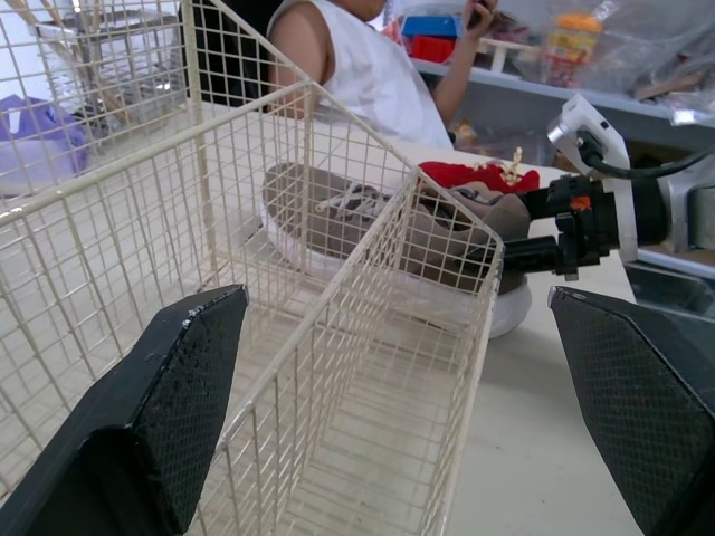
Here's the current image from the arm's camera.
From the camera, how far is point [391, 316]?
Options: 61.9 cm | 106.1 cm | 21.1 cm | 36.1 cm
36.1 cm
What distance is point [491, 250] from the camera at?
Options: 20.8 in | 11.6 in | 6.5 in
11.6 in
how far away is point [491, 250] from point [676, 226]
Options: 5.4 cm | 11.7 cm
11.7 cm
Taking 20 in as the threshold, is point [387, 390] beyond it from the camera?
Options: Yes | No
No
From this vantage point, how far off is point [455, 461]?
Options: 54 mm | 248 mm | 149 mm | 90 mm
149 mm
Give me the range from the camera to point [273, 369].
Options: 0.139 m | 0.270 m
0.139 m
